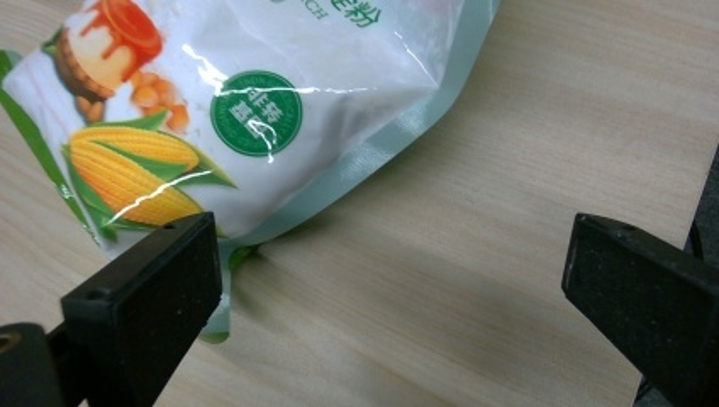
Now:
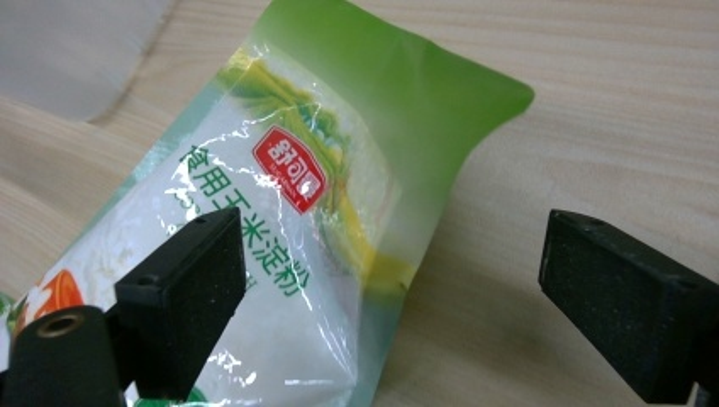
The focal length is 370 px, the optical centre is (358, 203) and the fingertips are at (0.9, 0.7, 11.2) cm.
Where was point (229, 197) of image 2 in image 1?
out of view
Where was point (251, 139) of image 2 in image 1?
out of view
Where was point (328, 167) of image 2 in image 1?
out of view
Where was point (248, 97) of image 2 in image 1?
out of view
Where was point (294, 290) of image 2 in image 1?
[366, 24]
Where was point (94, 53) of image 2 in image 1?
out of view
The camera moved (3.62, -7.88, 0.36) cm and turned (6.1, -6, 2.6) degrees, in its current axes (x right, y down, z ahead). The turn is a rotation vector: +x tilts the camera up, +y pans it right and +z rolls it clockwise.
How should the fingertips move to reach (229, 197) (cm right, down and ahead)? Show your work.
Match in image 1: out of view, so can't triangulate
Depth ≈ 13.9 cm
Right of the camera = (x − centre x) × depth / focal length = (229 − 358) × 13.9 / 370 = -4.8 cm
Down from the camera = (y − centre y) × depth / focal length = (197 − 203) × 13.9 / 370 = -0.2 cm
Offset = (right, down, depth) − fingertips = (-4.8, -0.2, 13.9) − (0.9, 0.7, 11.2) = (-5.7, -0.9, 2.7) cm
Between the fingers? no
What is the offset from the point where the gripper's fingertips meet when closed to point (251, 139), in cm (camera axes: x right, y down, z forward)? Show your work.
Match in image 1: out of view, so can't triangulate
Depth ≈ 14.8 cm
Right of the camera = (x − centre x) × depth / focal length = (251 − 358) × 14.8 / 370 = -4.3 cm
Down from the camera = (y − centre y) × depth / focal length = (139 − 203) × 14.8 / 370 = -2.6 cm
Offset = (right, down, depth) − fingertips = (-4.3, -2.6, 14.8) − (0.9, 0.7, 11.2) = (-5.2, -3.3, 3.6) cm
Between the fingers? no
